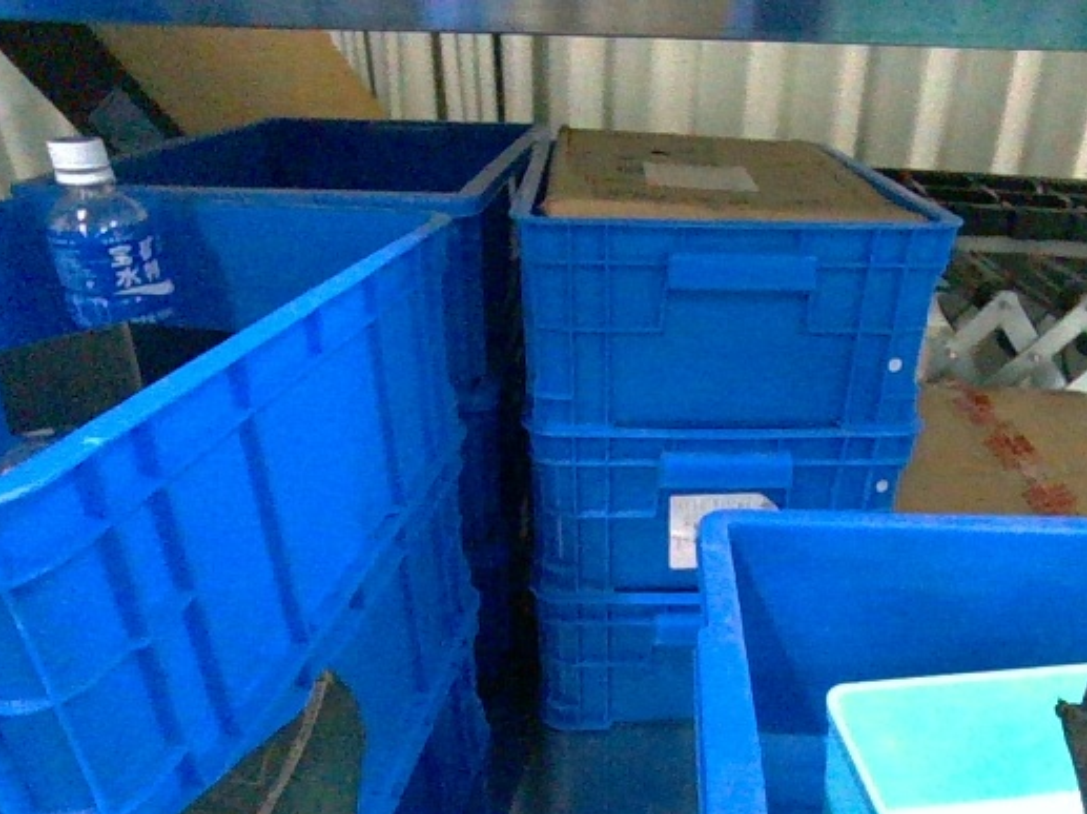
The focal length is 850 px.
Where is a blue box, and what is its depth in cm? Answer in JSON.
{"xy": [661, 324], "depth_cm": 61.1}
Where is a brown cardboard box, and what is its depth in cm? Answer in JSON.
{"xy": [661, 177], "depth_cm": 72.2}
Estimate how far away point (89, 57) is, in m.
0.921
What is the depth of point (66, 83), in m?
0.933
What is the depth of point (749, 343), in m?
0.625
